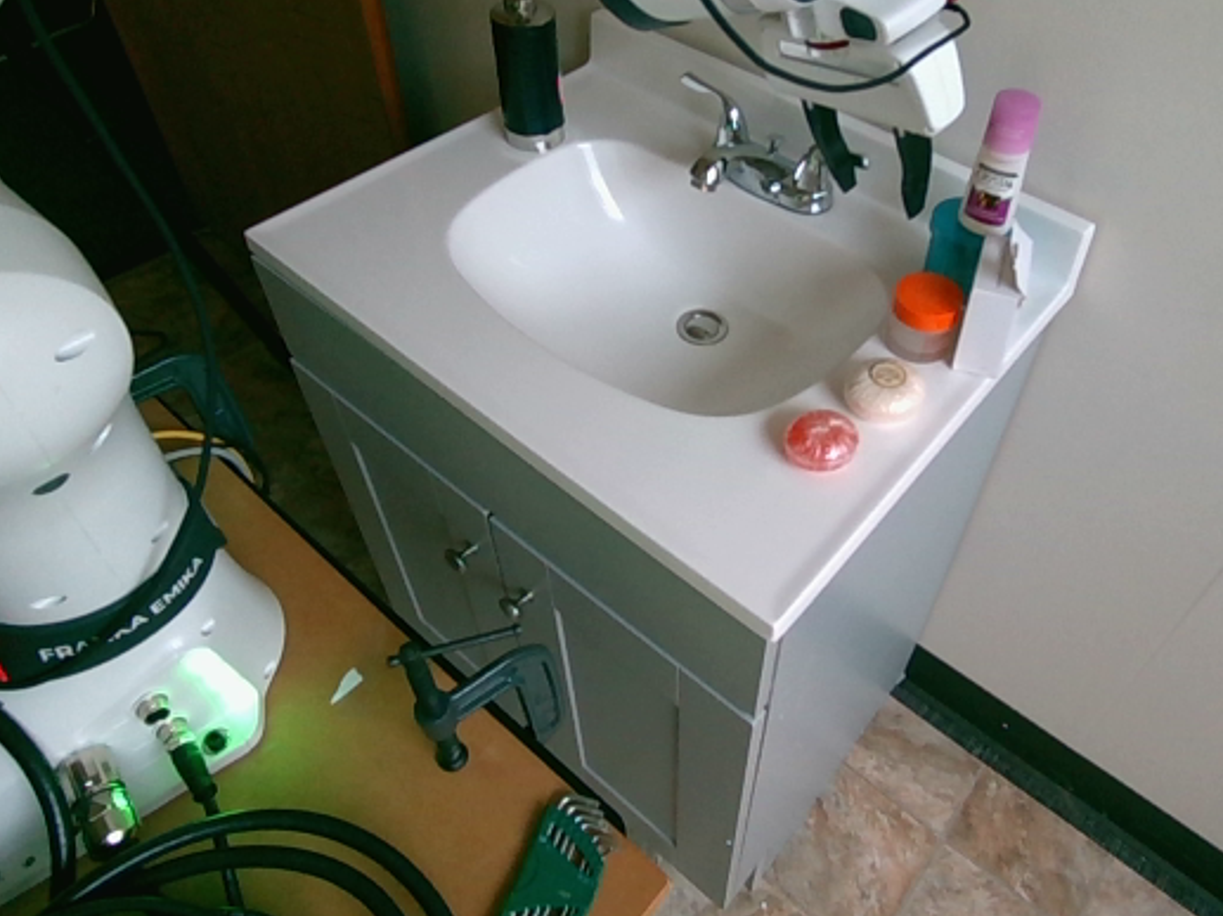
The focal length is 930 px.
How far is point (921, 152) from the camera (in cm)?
73.6
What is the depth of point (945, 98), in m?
0.666
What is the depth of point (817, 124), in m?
0.803
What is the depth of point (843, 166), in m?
0.829
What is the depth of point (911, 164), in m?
0.736
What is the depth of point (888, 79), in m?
0.682
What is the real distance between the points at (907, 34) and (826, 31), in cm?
6.0
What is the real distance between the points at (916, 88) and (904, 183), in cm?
11.1
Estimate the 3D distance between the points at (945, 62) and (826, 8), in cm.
9.2
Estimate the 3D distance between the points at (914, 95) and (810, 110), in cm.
14.5
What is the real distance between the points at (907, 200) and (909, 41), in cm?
15.4
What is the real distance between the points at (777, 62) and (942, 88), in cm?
17.2
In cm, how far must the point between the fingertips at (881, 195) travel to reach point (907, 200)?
4.9
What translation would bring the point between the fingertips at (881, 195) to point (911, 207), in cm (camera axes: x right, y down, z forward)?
1.8, 1.8, -4.4
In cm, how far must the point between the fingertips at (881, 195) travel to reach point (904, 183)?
5.8
